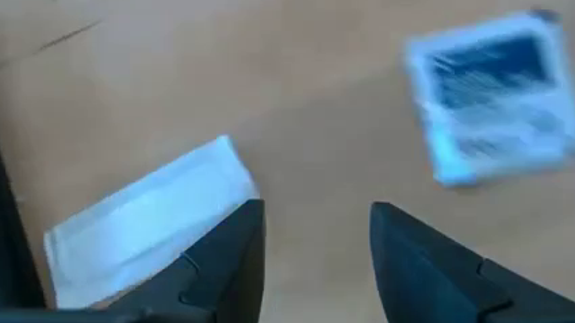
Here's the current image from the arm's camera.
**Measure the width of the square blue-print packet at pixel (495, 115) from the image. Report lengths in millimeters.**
Around 57 mm across.

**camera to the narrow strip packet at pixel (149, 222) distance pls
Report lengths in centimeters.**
About 19.5 cm.

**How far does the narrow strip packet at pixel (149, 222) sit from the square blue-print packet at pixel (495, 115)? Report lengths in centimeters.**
Roughly 15.2 cm.

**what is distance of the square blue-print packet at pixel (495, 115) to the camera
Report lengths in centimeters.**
The camera is 17.0 cm from the square blue-print packet at pixel (495, 115).

